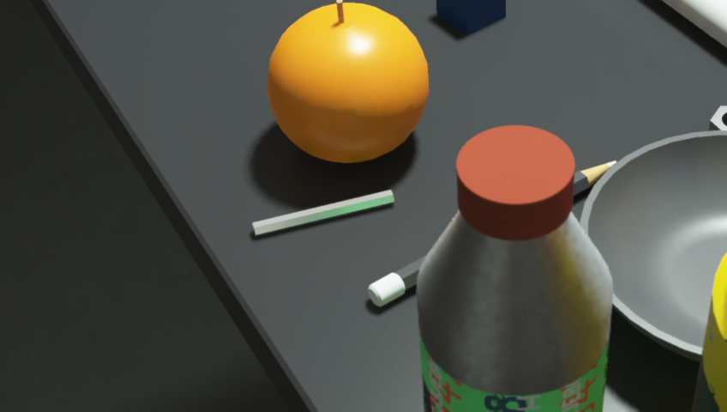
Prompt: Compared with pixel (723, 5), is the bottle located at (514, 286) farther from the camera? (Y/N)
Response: N

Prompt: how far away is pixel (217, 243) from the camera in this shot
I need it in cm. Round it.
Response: 52 cm

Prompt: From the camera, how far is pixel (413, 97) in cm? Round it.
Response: 52 cm

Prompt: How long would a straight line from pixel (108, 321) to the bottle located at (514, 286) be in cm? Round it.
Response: 129 cm

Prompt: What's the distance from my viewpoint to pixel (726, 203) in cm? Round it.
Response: 50 cm

